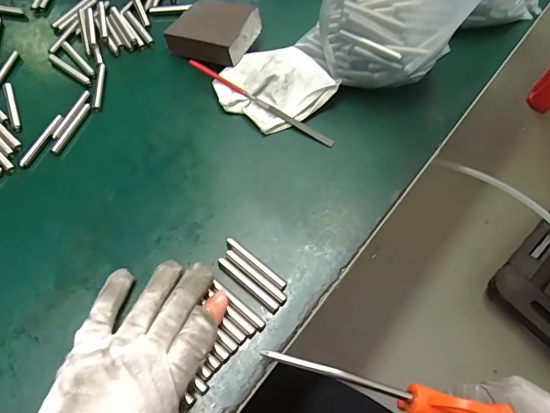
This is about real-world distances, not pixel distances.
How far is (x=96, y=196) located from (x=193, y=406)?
7.41 inches

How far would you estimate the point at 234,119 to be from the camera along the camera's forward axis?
1.226 feet

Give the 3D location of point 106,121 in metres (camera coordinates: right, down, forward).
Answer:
(-0.161, -0.081, 0.370)

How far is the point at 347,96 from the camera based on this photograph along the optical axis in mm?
394

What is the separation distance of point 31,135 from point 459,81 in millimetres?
425

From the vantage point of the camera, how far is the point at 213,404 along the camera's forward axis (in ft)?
0.845

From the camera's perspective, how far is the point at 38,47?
16.11 inches

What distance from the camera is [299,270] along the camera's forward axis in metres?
0.305

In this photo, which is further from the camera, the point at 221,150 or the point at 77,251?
the point at 221,150

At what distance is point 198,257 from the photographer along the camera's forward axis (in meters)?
0.305

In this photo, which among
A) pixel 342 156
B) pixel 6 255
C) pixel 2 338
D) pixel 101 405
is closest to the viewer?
pixel 101 405

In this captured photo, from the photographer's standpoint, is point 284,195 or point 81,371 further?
point 284,195

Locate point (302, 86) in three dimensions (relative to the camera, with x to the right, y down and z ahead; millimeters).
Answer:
(26, -115, 373)

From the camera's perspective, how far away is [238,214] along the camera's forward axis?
0.327 metres

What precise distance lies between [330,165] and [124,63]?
0.242 metres

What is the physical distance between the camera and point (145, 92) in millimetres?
387

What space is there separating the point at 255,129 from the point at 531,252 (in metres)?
1.048

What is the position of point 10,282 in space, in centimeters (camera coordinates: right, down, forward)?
(-19.9, 5.7, 29.3)

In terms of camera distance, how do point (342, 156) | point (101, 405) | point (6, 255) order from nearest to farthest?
1. point (101, 405)
2. point (6, 255)
3. point (342, 156)

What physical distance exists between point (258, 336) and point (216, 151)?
17.0 centimetres

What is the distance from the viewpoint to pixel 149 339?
0.250m

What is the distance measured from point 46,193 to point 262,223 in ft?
0.614

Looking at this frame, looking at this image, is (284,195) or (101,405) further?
(284,195)
